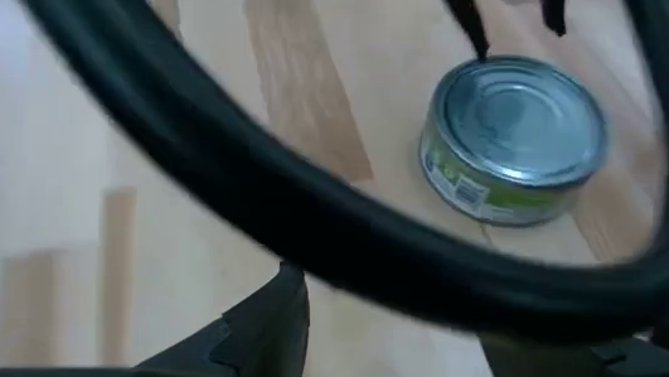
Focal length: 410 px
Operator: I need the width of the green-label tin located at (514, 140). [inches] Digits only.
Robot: 3.0
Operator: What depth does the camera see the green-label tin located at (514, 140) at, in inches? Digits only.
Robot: 7.1
